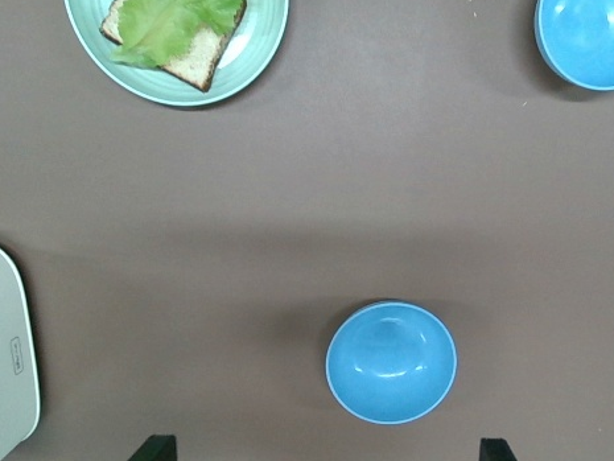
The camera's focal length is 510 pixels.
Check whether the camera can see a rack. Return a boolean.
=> false
